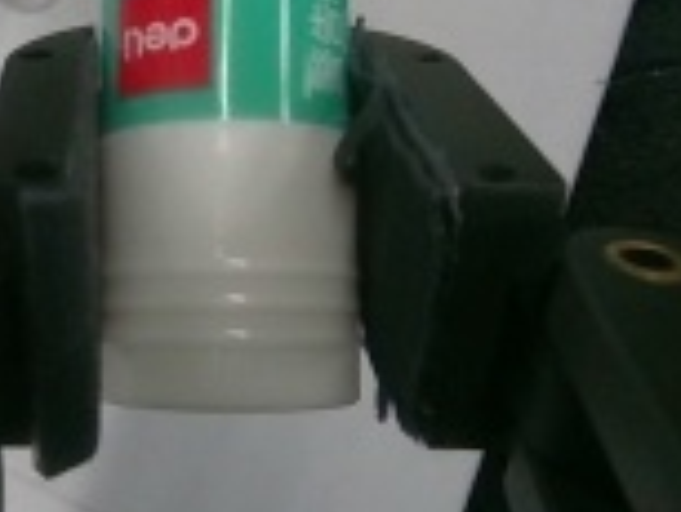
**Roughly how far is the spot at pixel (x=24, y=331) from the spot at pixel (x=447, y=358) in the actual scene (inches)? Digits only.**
1.4

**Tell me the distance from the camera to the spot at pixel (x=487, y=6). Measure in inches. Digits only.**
10.1

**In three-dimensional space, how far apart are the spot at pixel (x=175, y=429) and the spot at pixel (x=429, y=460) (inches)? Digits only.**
2.3

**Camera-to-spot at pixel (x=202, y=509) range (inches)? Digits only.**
8.1

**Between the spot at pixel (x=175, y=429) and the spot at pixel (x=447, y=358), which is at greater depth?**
spot at pixel (x=175, y=429)

